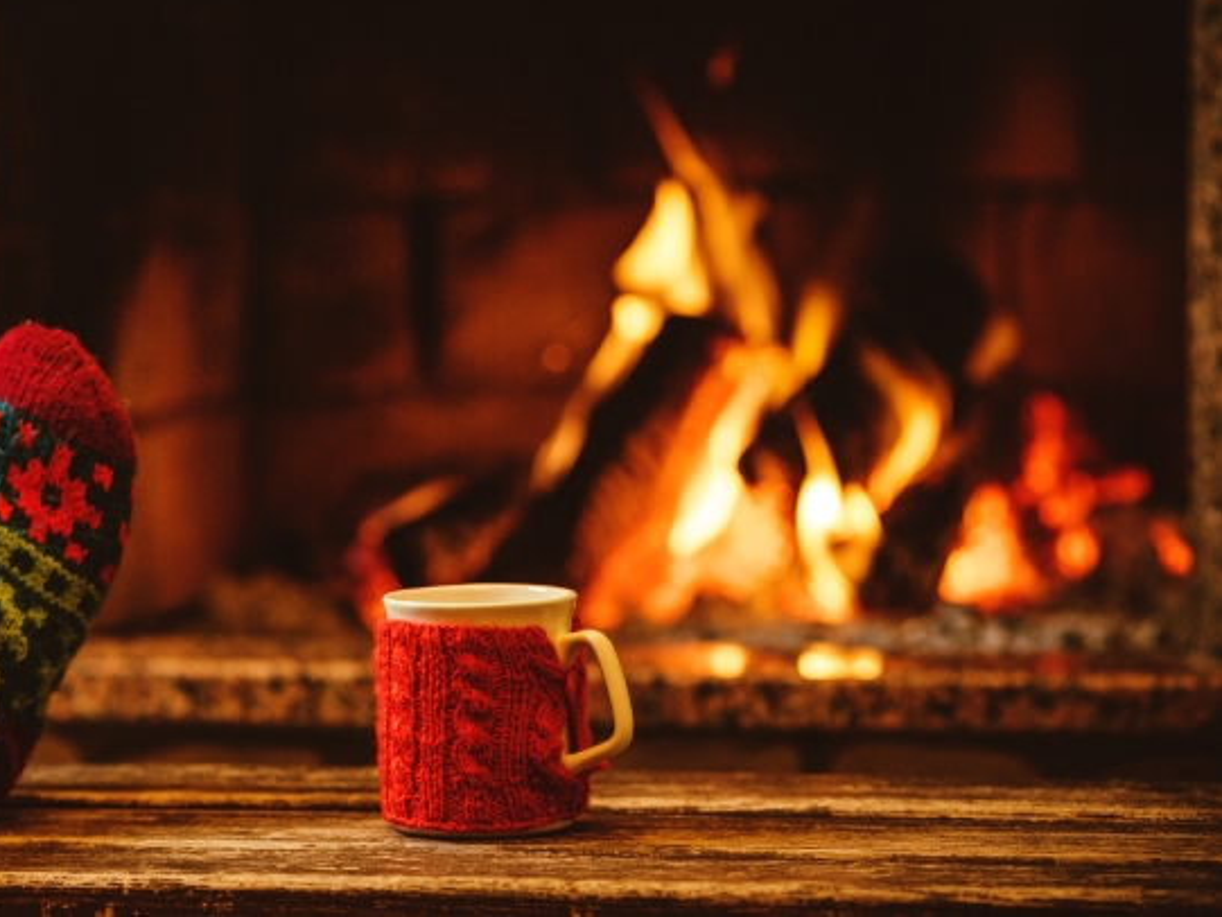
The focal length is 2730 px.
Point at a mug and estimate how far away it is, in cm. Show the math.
Pixel: (489, 710)
Edges: (486, 583), (491, 836)
Span in the image = sqrt((491 - 486)^2 + (836 - 583)^2) = 253 px
Actual span ≈ 10.4 cm
Distance = focal length * actual span / span in the image = 2730 * 10.4 / 253 = 112.2 cm
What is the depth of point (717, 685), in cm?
154.0
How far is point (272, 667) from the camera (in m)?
1.577
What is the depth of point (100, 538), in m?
1.249
